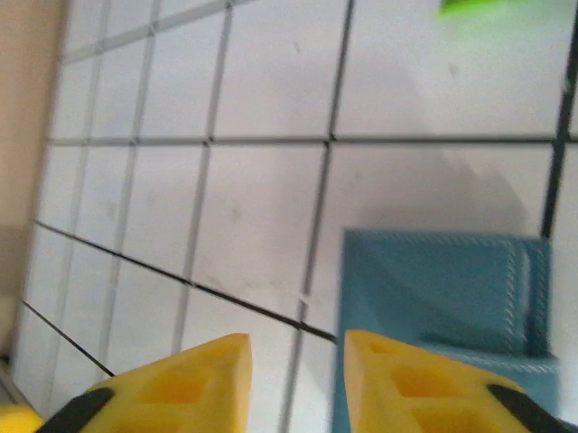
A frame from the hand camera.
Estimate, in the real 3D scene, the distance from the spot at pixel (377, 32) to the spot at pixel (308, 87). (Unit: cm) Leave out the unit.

4.5

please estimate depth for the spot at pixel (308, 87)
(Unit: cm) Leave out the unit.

20.2

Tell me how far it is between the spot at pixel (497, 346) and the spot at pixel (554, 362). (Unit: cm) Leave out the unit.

2.1

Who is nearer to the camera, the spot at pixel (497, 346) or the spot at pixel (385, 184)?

spot at pixel (497, 346)

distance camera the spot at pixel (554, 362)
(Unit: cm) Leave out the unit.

12.2

